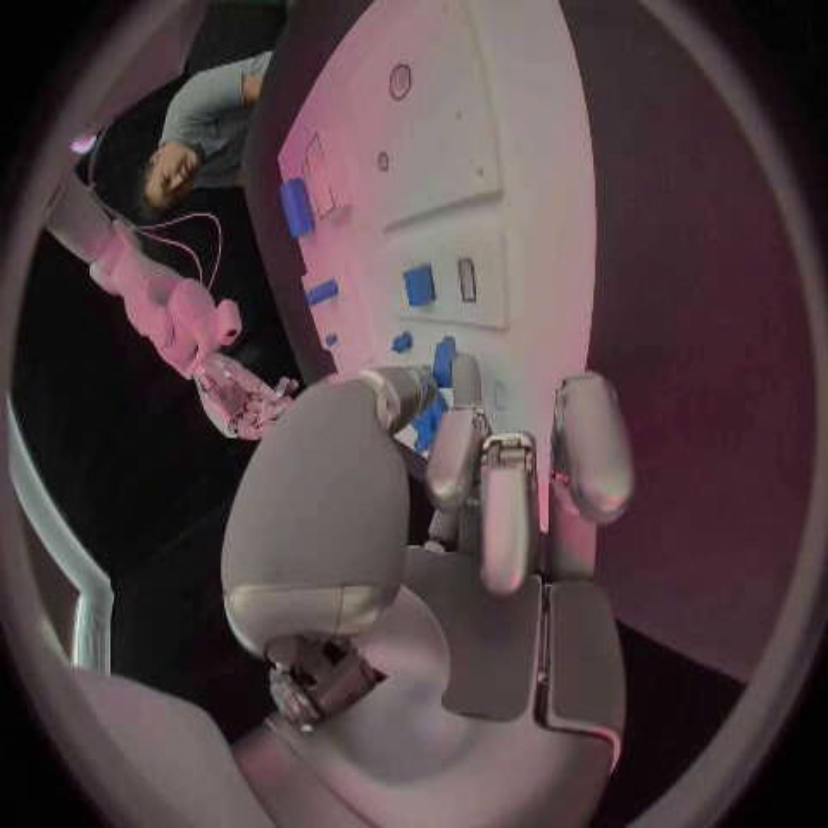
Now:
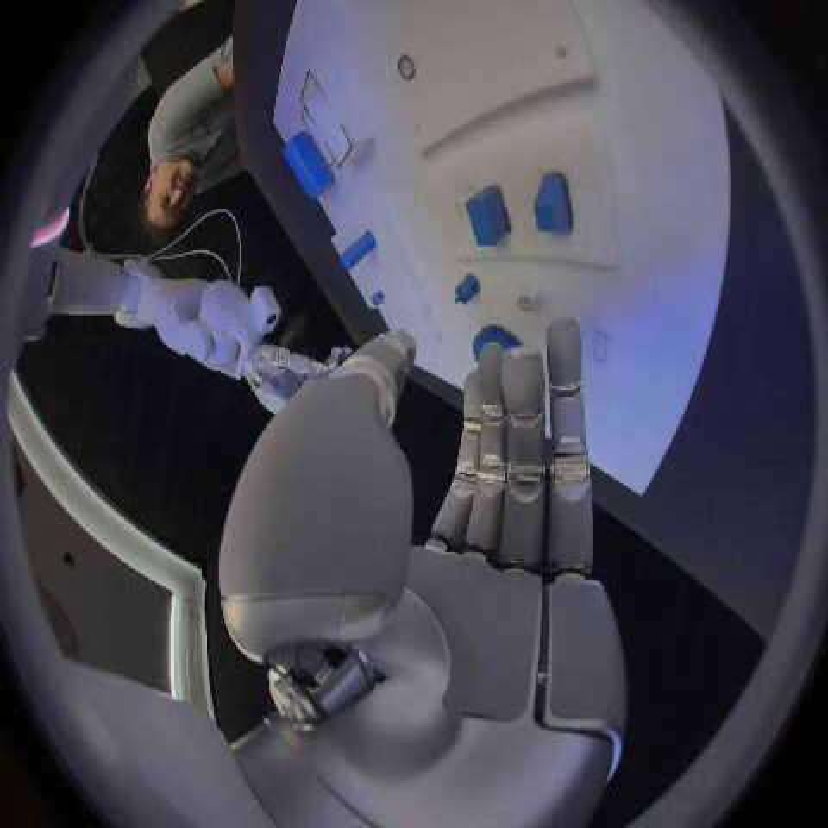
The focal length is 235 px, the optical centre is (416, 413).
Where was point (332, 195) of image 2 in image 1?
[310, 240]
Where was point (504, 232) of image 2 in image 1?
[430, 298]
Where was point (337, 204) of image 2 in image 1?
[312, 249]
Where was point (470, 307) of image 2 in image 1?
[403, 359]
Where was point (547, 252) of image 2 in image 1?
[457, 317]
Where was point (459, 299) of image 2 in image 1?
[394, 349]
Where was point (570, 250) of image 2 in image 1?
[473, 317]
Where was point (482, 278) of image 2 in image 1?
[413, 334]
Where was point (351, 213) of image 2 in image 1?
[322, 260]
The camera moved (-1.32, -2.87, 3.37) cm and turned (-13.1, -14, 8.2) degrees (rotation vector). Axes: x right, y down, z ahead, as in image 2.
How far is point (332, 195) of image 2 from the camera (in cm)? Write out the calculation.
Match in image 1: (310, 240)
Lens distortion: too large to triangulate
Depth by eye ≈ 22.8 cm
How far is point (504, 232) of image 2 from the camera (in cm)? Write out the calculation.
Match in image 1: (430, 298)
Lens distortion: too large to triangulate
Depth by eye ≈ 10.6 cm
